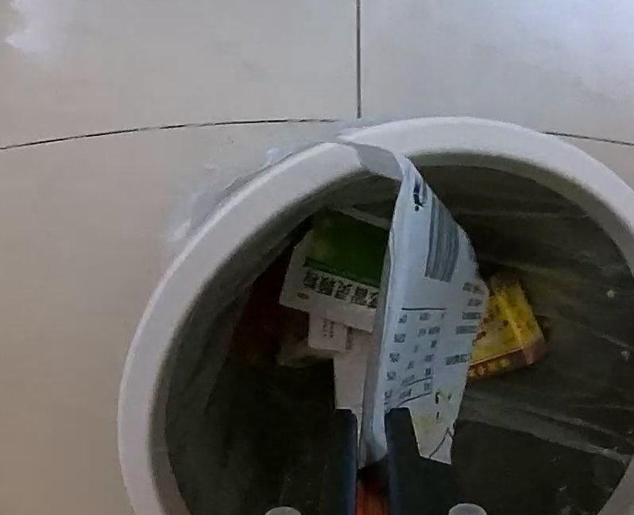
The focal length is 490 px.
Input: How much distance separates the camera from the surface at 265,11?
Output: 38.1 centimeters, roughly.
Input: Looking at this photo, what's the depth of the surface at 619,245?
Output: Somewhere near 18.2 centimeters.
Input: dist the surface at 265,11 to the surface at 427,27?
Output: 14.4 centimeters
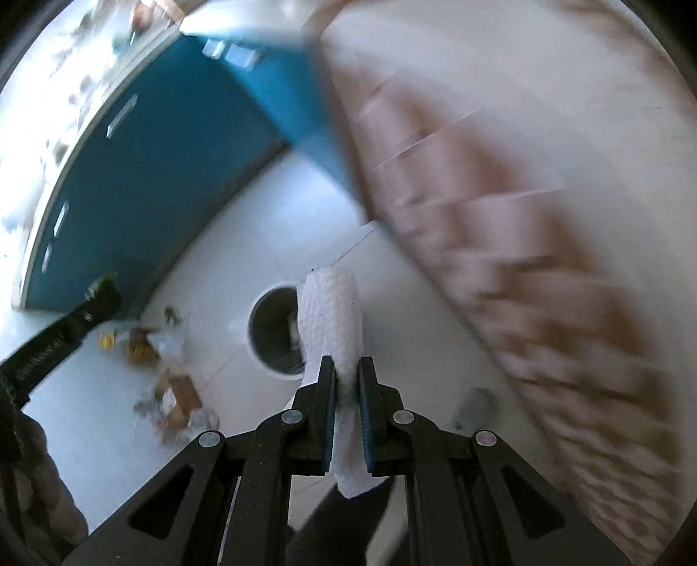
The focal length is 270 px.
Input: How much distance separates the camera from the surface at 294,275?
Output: 95.0 centimeters, roughly.
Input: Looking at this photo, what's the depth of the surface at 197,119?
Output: Somewhere near 66.3 centimeters.
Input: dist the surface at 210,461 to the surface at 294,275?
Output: 91.3 centimeters
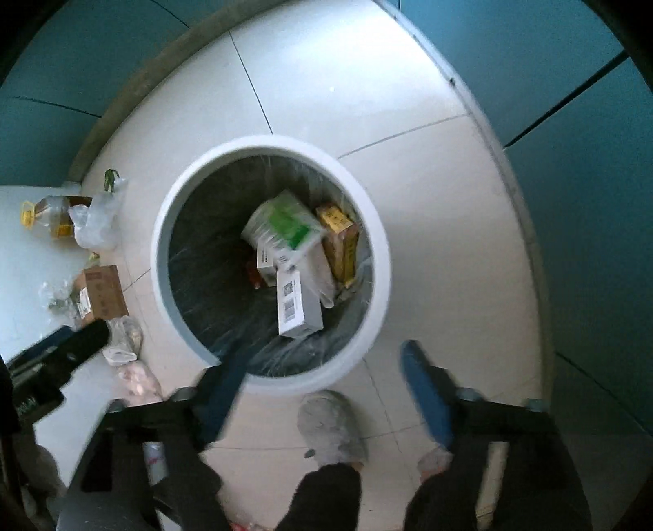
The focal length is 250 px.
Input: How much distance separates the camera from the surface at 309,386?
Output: 21.0 centimeters, roughly.
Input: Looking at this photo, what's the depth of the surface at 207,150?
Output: Somewhere near 47.6 centimeters.
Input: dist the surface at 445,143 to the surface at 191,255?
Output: 43.1 centimeters
